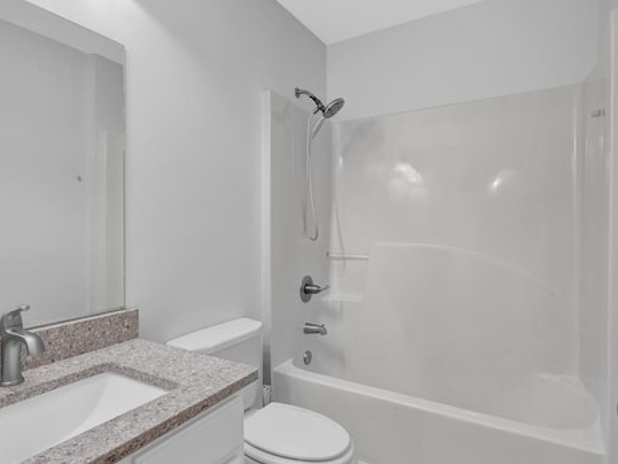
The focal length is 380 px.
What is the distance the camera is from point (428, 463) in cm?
163

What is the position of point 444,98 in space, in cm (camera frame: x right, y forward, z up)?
(79, 224, 78)

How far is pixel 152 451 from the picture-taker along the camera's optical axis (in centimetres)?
74

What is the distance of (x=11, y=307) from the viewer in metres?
1.00

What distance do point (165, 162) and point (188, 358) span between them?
2.47ft

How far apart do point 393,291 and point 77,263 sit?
1.70 m

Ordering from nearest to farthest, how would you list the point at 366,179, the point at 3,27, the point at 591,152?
the point at 3,27 < the point at 591,152 < the point at 366,179

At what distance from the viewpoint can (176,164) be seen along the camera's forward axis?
1.48 m

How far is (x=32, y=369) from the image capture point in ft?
3.26

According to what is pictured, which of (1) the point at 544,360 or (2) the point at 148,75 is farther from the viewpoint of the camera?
(1) the point at 544,360

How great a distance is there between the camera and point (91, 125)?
119cm

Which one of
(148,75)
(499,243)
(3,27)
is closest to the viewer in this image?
(3,27)

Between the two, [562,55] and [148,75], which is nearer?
[148,75]

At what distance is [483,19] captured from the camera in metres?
2.13

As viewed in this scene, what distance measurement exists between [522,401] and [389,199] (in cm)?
128

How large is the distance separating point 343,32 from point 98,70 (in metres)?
1.71

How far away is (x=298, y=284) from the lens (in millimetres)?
2221

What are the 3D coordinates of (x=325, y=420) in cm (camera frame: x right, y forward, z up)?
(6, 149, -74)

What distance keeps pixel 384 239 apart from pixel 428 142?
2.06 feet

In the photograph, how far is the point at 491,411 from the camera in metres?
2.02

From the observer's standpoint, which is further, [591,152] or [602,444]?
[591,152]

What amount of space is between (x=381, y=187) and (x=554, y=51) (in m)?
1.11

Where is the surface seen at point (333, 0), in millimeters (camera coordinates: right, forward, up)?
(131, 2091, 1282)
